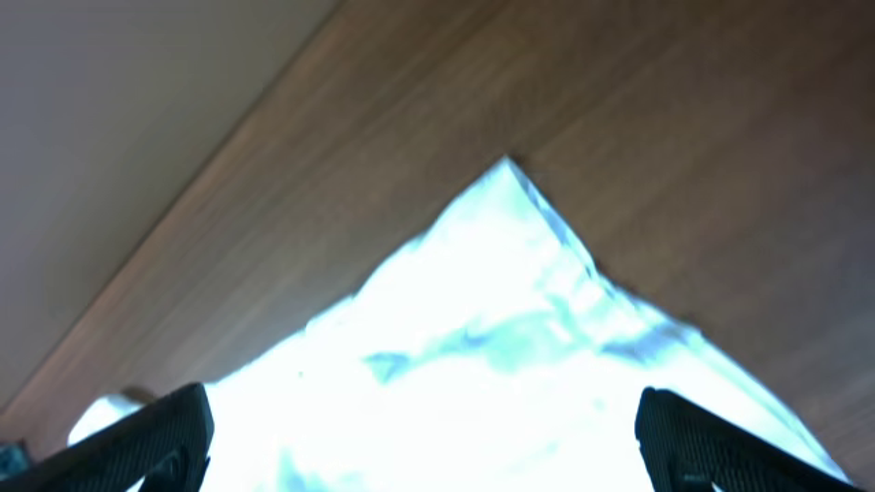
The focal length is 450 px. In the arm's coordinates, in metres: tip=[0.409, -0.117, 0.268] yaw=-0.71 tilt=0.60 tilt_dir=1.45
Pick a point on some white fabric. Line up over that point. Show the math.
White fabric: pixel (457, 384)
Spot straight below the gripper: (557, 307)
Error right in the image ≈ -0.085 m
Error up in the image ≈ -0.069 m
Image right, in the arm's axes = (cos(yaw), sin(yaw)) = (cos(-0.71), sin(-0.71)) = (0.758, -0.652)
Image up, in the arm's axes = (-sin(yaw), cos(yaw)) = (0.652, 0.758)
Move = error right × image right + error up × image up = -0.085 × (0.758, -0.652) + (-0.069) × (0.652, 0.758) = (-0.109, 0.003) m
New position = tip + move = (0.409, -0.117) + (-0.109, 0.003) = (0.300, -0.114) m
Length of the move = √((-0.109)² + 0.003²) = 0.109 m
Already lined up (within 0.02 m)? 0.109 ≥ 0.02, so no
